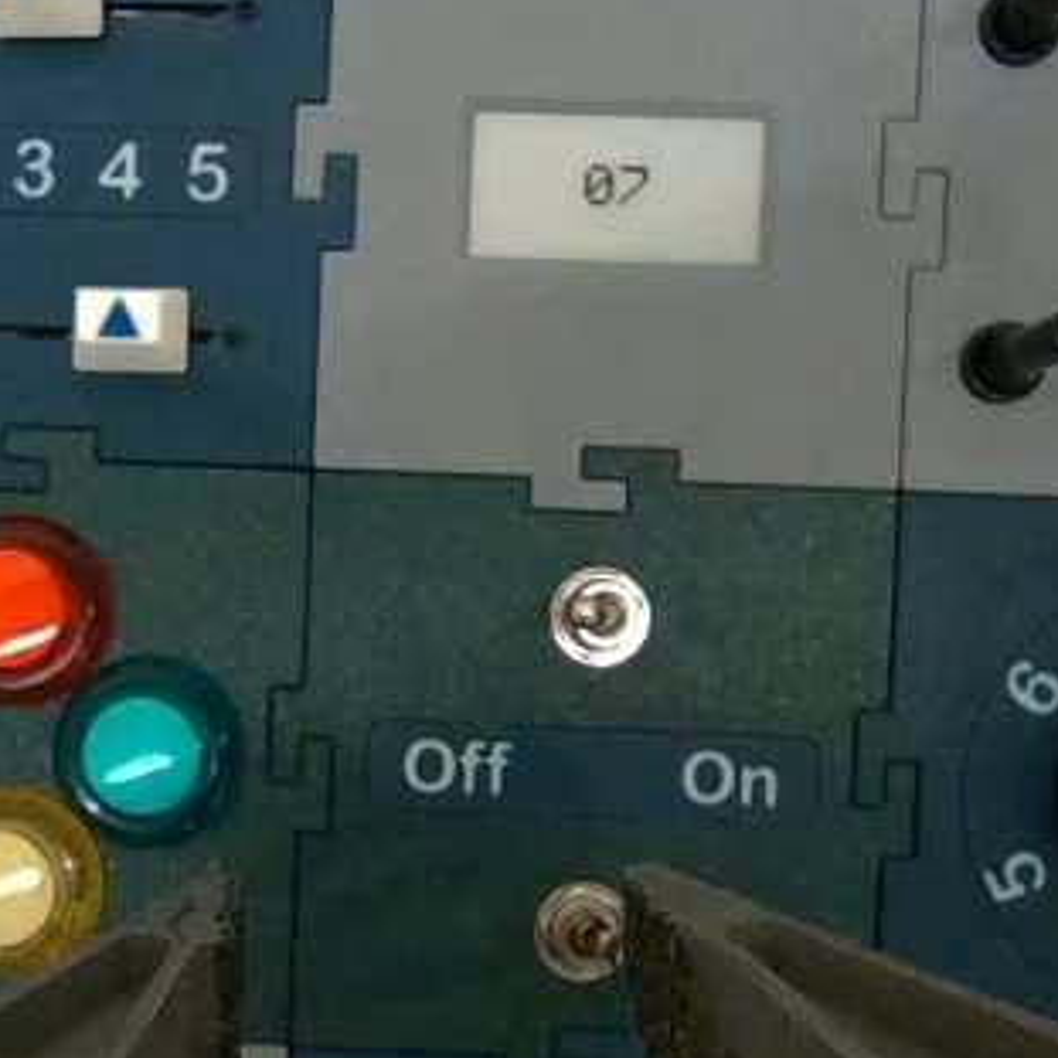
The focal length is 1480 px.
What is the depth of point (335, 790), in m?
0.240
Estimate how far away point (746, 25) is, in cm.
23.3
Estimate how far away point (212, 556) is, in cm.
24.1
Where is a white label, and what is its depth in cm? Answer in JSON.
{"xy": [600, 188], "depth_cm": 23.5}
